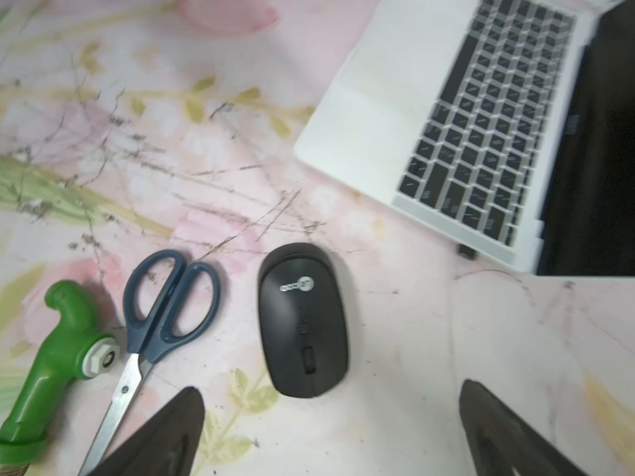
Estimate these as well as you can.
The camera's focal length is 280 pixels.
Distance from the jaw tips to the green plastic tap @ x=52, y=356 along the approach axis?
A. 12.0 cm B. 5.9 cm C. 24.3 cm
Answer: B.
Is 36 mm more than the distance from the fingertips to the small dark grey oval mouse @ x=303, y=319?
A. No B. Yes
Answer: A.
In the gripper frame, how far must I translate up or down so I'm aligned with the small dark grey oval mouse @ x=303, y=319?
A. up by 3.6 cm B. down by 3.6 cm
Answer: B.
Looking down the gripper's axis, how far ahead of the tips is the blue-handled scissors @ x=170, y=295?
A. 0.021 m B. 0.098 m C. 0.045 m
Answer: B.
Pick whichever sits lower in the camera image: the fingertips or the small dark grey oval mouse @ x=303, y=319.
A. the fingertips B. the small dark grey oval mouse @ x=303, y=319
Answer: A.
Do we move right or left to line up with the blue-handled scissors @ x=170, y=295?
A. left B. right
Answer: A.
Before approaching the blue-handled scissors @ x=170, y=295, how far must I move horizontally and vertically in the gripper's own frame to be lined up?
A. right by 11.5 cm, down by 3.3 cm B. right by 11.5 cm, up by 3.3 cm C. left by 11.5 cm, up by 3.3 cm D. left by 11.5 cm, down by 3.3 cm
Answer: D.
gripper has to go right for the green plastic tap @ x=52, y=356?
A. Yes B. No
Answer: B.
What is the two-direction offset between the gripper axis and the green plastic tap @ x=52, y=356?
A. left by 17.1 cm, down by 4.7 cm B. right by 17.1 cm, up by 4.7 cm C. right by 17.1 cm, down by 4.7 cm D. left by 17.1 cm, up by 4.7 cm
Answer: A.
